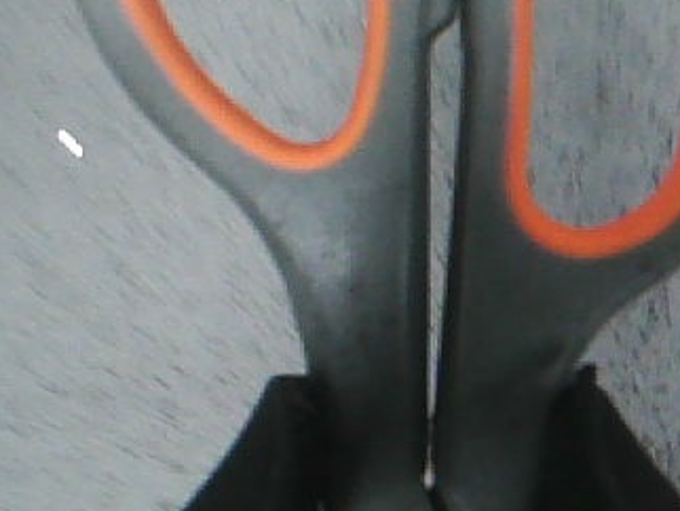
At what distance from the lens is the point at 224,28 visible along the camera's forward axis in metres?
0.343

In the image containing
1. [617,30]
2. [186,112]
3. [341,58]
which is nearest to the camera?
[186,112]

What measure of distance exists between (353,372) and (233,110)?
3.1 centimetres

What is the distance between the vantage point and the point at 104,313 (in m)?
0.369

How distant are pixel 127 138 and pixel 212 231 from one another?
0.047 metres

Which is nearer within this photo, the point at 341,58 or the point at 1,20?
the point at 341,58

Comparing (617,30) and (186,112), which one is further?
(617,30)

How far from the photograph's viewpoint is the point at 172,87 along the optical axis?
0.114m

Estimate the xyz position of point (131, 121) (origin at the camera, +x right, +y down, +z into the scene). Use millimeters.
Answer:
(-71, -46, 361)

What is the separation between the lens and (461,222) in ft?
0.367

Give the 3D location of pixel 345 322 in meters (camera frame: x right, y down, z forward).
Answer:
(0.001, 0.007, 0.113)

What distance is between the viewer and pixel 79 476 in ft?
1.232

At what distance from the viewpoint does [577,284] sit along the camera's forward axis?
0.362ft

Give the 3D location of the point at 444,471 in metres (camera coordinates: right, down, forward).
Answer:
(0.011, 0.023, 0.115)

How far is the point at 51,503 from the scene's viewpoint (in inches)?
15.01

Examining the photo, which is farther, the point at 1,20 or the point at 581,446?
the point at 1,20

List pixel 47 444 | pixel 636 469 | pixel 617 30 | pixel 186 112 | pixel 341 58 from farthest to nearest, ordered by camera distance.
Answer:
pixel 47 444 > pixel 341 58 > pixel 617 30 > pixel 186 112 > pixel 636 469

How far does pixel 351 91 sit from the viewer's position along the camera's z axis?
12.69 inches

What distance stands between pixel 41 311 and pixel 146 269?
47 millimetres

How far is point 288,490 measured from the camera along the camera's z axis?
92 millimetres

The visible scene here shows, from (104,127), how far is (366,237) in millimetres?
271
